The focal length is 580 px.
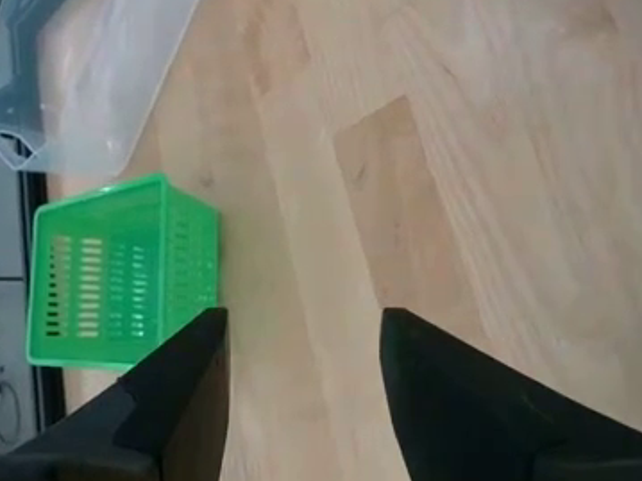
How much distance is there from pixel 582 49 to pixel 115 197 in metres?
0.267

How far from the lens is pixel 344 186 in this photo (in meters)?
0.318

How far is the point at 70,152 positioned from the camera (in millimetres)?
488

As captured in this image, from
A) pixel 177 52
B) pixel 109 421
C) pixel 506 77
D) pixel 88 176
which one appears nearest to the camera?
pixel 109 421

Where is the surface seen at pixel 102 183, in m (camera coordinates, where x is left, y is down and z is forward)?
(0.178, -0.047, 0.454)

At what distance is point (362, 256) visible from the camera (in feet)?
1.004

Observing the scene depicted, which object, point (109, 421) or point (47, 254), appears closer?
point (109, 421)

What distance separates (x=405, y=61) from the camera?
304 millimetres

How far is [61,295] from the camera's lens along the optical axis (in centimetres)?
40.2

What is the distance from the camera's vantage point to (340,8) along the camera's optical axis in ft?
1.087

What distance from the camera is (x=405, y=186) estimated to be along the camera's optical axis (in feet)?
0.970

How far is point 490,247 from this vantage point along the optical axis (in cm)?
26.8

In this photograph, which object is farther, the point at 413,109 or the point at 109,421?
the point at 413,109

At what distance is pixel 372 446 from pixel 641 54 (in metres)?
0.208

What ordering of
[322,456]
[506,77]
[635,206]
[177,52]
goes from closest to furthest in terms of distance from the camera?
[635,206], [506,77], [322,456], [177,52]

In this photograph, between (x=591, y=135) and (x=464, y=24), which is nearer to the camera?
(x=591, y=135)

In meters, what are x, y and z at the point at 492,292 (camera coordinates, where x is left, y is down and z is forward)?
(-0.075, 0.023, 0.266)

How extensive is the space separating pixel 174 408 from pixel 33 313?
1.223ft

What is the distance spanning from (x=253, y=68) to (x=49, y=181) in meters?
0.256

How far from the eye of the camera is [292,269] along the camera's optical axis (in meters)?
0.332

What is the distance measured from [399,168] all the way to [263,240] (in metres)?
0.095

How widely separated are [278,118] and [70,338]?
0.215 metres

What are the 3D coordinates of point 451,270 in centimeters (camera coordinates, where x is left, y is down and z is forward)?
(-5.9, 1.4, 27.8)
